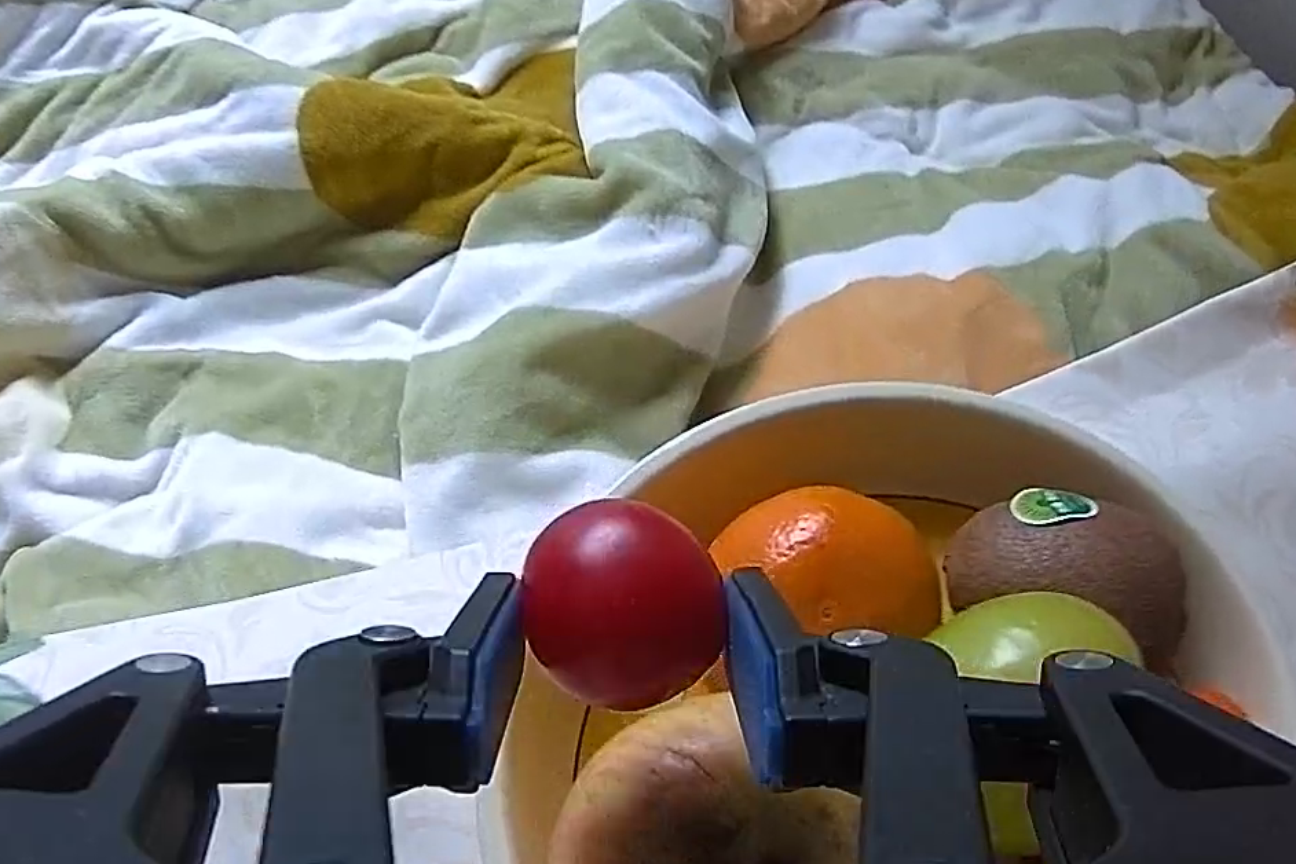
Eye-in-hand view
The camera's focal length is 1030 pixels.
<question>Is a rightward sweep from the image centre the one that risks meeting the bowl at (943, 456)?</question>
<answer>yes</answer>
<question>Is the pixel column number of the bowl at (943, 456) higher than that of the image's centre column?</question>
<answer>yes</answer>
